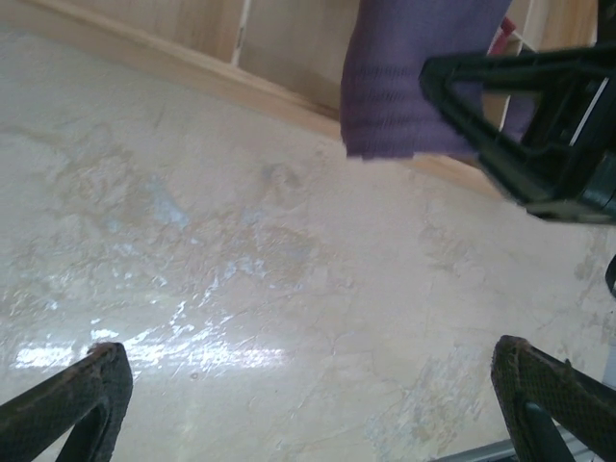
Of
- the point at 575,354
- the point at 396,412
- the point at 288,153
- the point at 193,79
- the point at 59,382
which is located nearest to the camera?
the point at 59,382

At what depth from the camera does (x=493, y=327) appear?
428mm

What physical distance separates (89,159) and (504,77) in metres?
0.206

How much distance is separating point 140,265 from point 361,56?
16.1 centimetres

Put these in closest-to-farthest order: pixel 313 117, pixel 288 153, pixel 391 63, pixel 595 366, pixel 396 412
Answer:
pixel 391 63
pixel 313 117
pixel 288 153
pixel 396 412
pixel 595 366

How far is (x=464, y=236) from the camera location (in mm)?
370

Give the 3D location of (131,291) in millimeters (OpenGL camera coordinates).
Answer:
(-98, -36, -213)

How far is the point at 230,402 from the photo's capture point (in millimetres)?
259

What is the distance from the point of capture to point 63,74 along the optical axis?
18.0 cm

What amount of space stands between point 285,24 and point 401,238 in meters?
0.189

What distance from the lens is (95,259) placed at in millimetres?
201

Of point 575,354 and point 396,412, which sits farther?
point 575,354

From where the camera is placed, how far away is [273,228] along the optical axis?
0.256 m

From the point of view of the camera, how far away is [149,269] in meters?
0.216

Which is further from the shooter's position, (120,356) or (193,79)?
(193,79)

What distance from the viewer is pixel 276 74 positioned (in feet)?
0.774

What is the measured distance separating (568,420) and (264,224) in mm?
200

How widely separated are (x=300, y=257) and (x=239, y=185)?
0.231 feet

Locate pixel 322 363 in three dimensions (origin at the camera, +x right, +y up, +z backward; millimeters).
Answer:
(15, -107, -298)

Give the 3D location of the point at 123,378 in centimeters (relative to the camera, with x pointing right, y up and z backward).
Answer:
(-4.4, -3.7, -9.2)

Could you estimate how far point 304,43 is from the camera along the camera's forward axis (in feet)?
0.793

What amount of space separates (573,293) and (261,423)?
49.0 centimetres
